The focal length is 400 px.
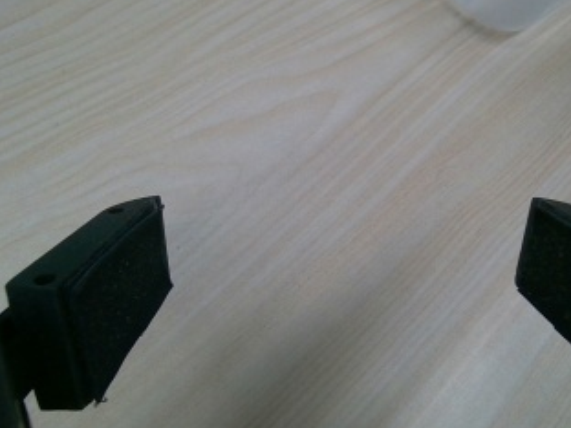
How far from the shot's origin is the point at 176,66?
0.18 meters

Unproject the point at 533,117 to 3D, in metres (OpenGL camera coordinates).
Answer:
(0.121, 0.047, -0.184)

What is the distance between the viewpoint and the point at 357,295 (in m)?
0.14

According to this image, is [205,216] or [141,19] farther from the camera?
[141,19]

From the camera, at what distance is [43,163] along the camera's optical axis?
0.509 feet

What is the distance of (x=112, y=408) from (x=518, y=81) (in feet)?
0.74

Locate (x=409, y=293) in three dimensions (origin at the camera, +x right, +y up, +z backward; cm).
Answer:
(4.6, -3.0, -14.4)

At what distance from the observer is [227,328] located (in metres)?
0.14

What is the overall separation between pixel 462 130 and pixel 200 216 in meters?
0.12

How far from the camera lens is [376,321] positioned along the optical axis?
0.14 meters

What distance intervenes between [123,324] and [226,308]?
60mm

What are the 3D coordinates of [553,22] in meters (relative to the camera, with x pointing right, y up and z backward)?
(0.154, 0.110, -0.215)

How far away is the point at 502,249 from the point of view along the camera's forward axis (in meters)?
0.15

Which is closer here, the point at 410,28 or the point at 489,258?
the point at 489,258

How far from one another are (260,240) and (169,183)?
0.137 feet

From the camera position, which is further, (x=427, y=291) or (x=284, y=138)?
(x=284, y=138)

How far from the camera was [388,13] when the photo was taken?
0.676ft

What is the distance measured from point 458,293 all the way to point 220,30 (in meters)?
0.16

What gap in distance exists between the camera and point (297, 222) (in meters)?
0.15

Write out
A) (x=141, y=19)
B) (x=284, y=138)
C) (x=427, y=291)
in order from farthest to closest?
(x=141, y=19), (x=284, y=138), (x=427, y=291)

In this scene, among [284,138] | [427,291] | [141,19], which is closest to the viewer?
[427,291]

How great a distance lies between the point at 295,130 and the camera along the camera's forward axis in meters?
0.17

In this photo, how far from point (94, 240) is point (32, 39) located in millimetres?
151
